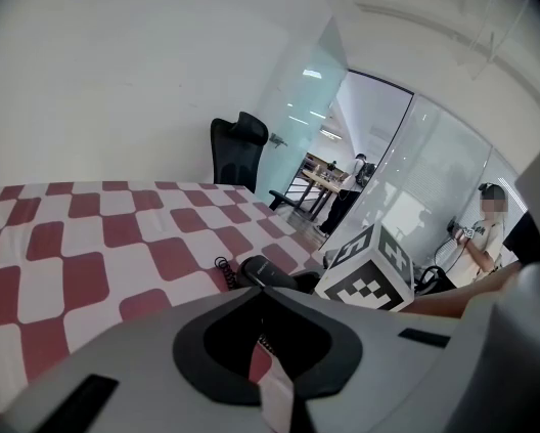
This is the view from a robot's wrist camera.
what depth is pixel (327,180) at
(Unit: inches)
The depth is 114.2in.
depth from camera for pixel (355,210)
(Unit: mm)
That's 1770mm.
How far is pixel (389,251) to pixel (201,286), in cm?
Looks like 23.9cm.
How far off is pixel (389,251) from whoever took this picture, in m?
I'd say 0.119m.
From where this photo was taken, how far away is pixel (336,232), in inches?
Maybe 76.0in.
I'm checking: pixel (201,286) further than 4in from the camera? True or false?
True.
